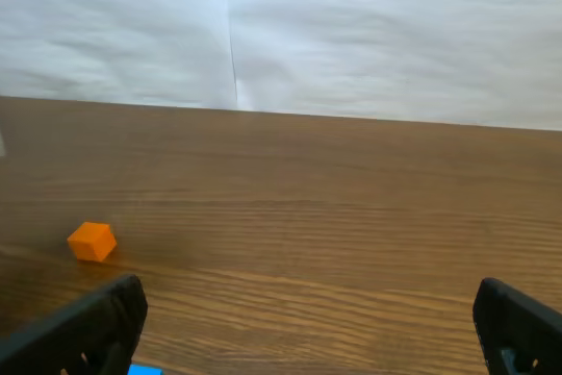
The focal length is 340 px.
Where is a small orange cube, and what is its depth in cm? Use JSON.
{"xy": [92, 242], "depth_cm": 31.7}
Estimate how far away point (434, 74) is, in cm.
55.8
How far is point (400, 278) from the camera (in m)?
0.315
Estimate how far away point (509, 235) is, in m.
0.364
